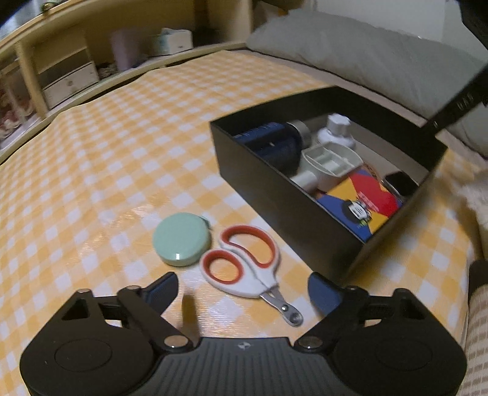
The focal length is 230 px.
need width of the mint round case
0.051 m
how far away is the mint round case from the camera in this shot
0.181 m
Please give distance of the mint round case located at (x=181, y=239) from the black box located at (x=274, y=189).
0.084 m
